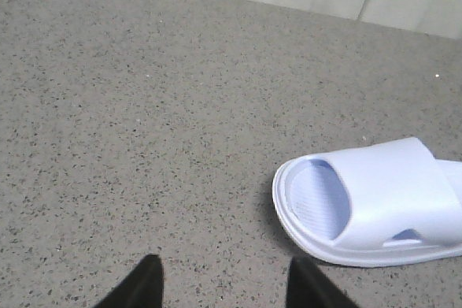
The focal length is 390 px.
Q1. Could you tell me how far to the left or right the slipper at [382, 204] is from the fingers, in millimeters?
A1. right: 107

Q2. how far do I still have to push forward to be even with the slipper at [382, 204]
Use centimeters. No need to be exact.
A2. 14

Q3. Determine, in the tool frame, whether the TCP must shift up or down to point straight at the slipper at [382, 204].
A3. down

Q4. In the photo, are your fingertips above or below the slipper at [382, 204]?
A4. below

